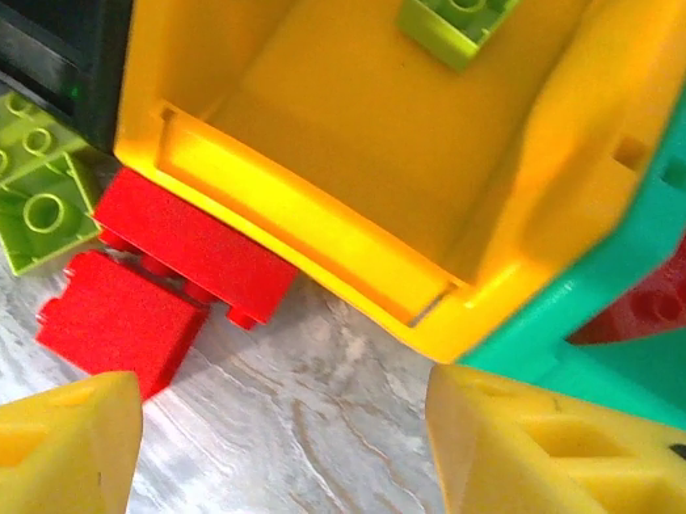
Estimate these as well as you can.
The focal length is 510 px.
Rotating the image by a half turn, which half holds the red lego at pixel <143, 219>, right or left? right
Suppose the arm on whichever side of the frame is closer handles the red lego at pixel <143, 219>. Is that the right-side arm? no
